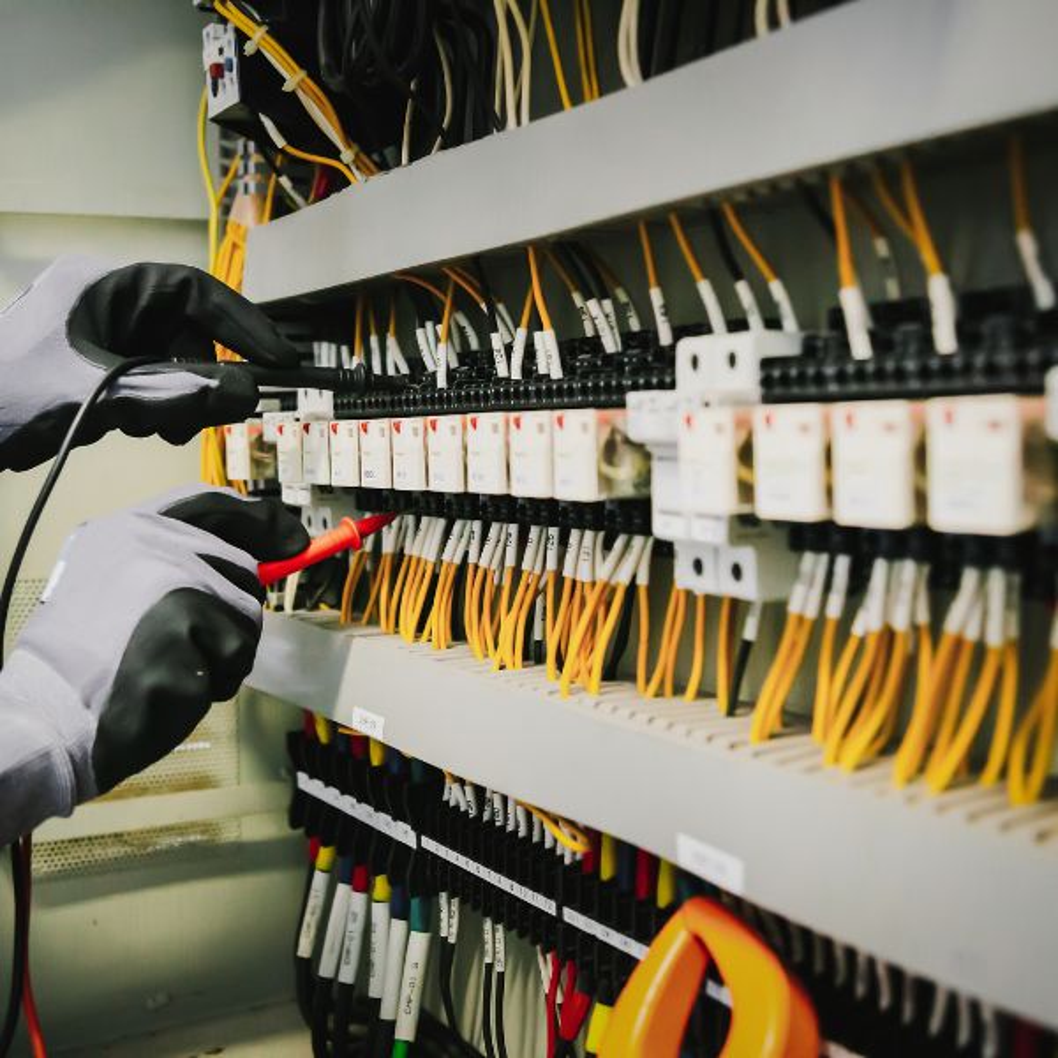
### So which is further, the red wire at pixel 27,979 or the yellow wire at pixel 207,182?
the yellow wire

